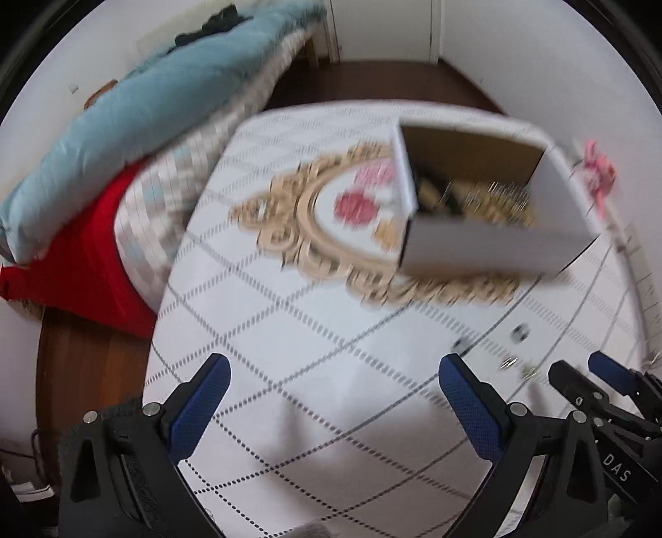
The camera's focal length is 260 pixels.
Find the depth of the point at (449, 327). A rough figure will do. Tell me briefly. I'd estimate 18 centimeters.
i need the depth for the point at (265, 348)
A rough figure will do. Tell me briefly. 19 centimeters from the camera.
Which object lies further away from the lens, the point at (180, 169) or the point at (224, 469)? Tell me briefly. The farther one is the point at (180, 169).
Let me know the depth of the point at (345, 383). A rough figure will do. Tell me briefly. That's 17 centimeters.
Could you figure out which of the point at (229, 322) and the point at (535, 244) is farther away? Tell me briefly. The point at (229, 322), by depth.
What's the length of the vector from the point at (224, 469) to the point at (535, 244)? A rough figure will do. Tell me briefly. It comes to 30 centimeters.
